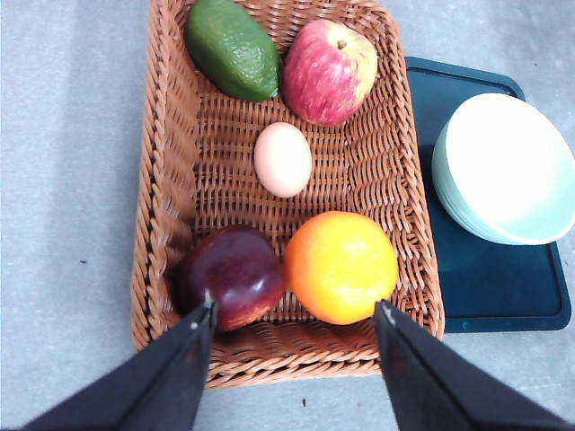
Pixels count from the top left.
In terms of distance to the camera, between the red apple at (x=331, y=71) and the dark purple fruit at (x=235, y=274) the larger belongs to the red apple.
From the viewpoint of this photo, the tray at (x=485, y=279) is 37.7 centimeters away.
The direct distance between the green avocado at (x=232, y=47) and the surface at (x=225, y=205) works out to 11.4 centimeters.
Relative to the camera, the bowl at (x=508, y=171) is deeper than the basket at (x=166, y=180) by 15.6 centimeters.
